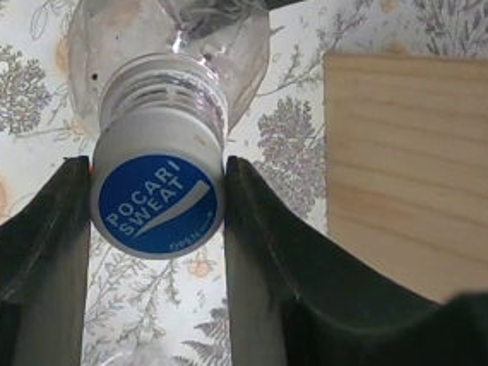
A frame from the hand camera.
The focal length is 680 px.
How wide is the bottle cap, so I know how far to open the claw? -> 2.7 cm.
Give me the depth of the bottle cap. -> 13.8 cm.
